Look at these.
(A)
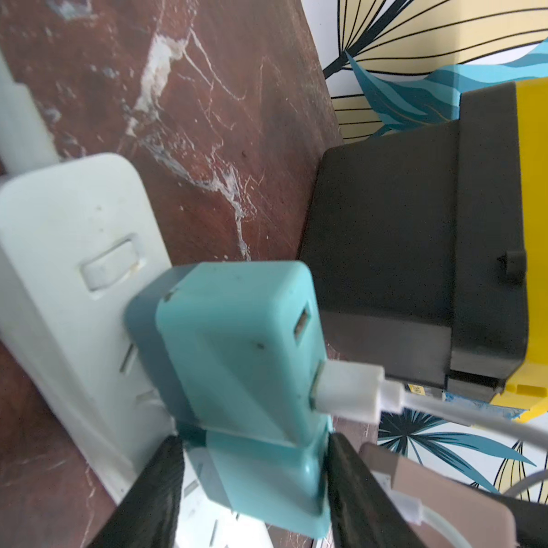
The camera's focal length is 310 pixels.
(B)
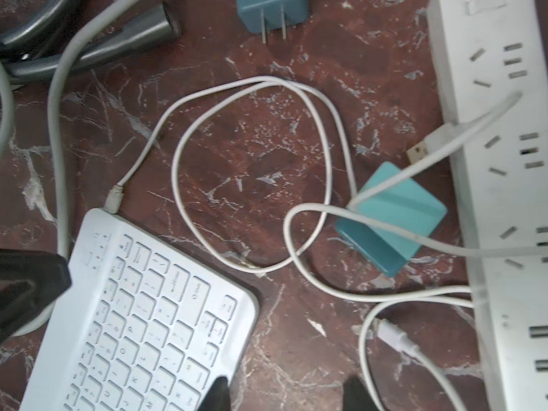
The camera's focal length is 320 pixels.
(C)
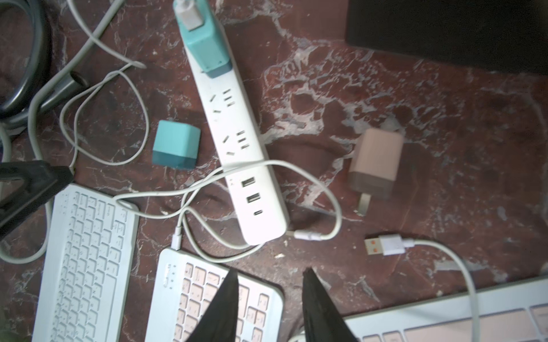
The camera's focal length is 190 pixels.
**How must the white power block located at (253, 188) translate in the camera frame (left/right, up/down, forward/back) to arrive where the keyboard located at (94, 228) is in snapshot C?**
Left: 21.8 centimeters, down: 5.8 centimeters and forward: 8.3 centimeters

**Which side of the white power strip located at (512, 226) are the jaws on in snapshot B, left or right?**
Left

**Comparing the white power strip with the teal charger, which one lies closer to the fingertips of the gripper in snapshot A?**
The teal charger

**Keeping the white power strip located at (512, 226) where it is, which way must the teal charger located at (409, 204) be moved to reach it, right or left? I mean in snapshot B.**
Right

